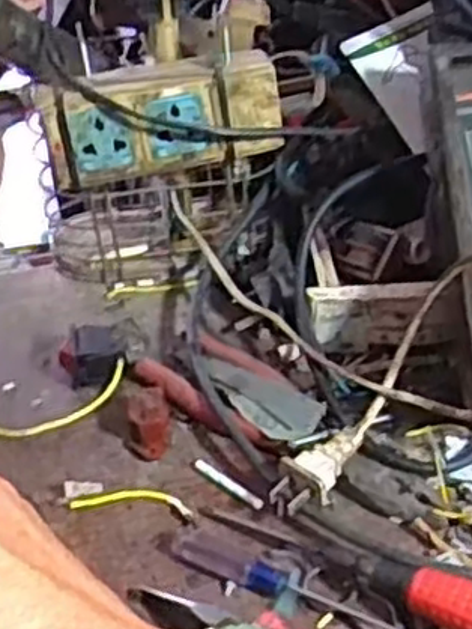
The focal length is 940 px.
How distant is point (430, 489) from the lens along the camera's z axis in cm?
46.5

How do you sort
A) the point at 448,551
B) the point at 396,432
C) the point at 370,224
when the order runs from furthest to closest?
the point at 370,224
the point at 396,432
the point at 448,551

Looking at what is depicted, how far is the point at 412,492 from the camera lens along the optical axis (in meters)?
0.463

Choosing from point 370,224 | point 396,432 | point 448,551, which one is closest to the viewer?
point 448,551

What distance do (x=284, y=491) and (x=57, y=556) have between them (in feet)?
0.627

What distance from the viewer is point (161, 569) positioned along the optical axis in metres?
0.444

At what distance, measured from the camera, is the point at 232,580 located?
43.2 cm

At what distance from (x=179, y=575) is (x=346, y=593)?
3.11 inches

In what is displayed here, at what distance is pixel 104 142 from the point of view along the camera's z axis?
54.6 centimetres

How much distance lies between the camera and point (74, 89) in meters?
0.542

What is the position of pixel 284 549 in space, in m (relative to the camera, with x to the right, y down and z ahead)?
(0.024, 0.114, 0.450)

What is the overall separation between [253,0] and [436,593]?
1.288ft

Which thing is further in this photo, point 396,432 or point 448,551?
point 396,432

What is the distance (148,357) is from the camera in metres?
0.565

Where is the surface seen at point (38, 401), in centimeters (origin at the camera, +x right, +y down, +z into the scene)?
(-11.1, 5.0, 54.4)

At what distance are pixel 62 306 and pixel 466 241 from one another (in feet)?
0.879

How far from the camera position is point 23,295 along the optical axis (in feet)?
2.037

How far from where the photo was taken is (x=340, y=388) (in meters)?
0.525

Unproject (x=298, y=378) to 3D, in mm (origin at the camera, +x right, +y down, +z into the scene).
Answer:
(37, 38, 550)

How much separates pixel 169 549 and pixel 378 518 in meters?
0.104

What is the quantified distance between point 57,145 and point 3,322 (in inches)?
4.87

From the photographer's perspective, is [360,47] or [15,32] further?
[360,47]
